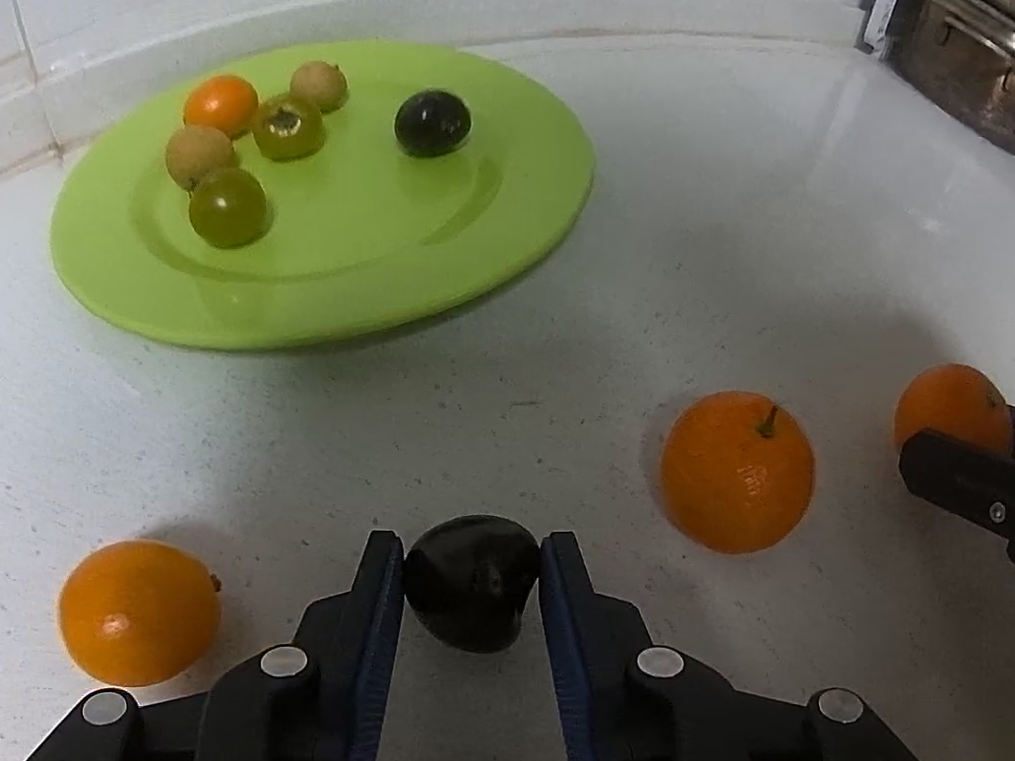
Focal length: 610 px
<question>Can you estimate how wide the dark fruit near <469, 573> actually is? Tell me briefly.</question>
<answer>Approximately 0.025 m.</answer>
<question>Between the larger orange near <736, 472> and the green plate near <376, 240>, which is further from where the shot was taken? Tell me briefly.</question>
<answer>It would be the green plate.</answer>
<question>What's the depth to the dark fruit near <469, 573>? Tell me briefly.</question>
<answer>About 0.109 m.</answer>
<question>Distance between the green plate near <376, 240> and the dark fruit near <469, 573> please
Tell me briefly.</question>
<answer>Approximately 0.134 m.</answer>
